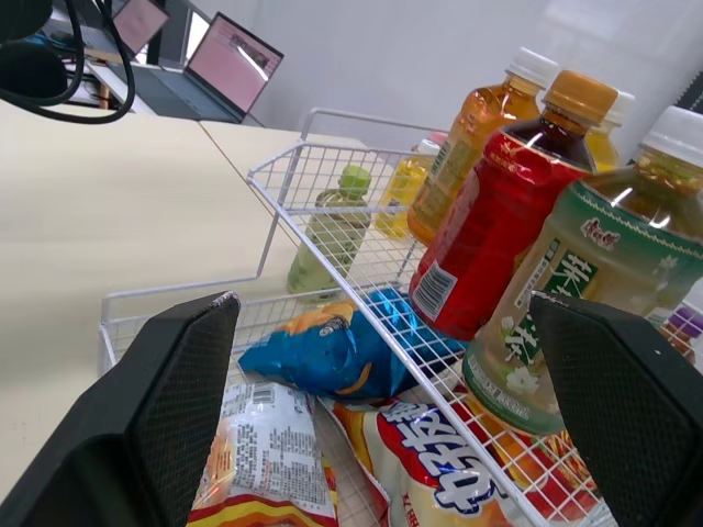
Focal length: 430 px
Query: Should the photographer's focus distance for the brown cap @ (575, 92) be set farther or nearer compared with that for the orange bottle @ (491, 107)?
1: farther
2: nearer
Result: 2
Query: Which half of the frame is the better place to drop a tool that must not touch the brown cap @ (575, 92), right or left?
1: left
2: right
Result: 1
Query: Bucketing x into two bins where bin 0 is the right half, which does the brown cap @ (575, 92) fall in, column 1 or column 0?
1: column 1
2: column 0
Result: 2
